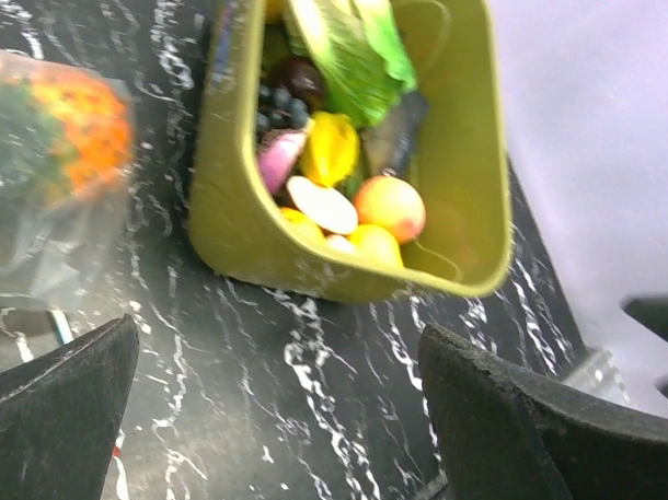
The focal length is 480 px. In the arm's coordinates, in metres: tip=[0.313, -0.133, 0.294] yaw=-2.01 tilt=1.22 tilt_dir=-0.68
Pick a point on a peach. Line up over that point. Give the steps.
Peach: at (387, 201)
Spot straight below the gripper: (86, 370)
Gap right in the picture ≈ 0.251 m
Gap up in the picture ≈ 0.171 m
Picture right, in the arm's axes = (cos(yaw), sin(yaw)) = (cos(-2.01), sin(-2.01)) = (-0.425, -0.905)
Picture up, in the arm's axes = (-sin(yaw), cos(yaw)) = (0.905, -0.425)
Move = gap right · picture right + gap up · picture up = 0.251 · (-0.425, -0.905) + 0.171 · (0.905, -0.425) = (0.048, -0.300) m
New position = tip + move = (0.313, -0.133) + (0.048, -0.300) = (0.361, -0.433) m
Length of the move = √(0.048² + (-0.300)²) = 0.304 m
Lined up already (within 0.02 m)? 0.304 ≥ 0.02, so no
